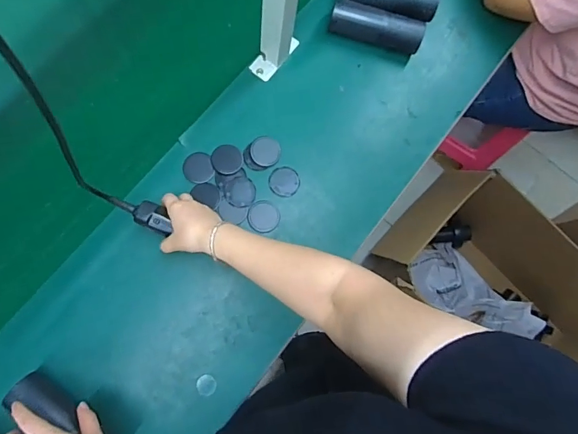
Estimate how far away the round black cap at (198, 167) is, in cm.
69.6
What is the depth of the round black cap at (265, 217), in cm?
69.0
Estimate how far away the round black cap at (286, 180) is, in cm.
70.5
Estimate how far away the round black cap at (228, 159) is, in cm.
70.2
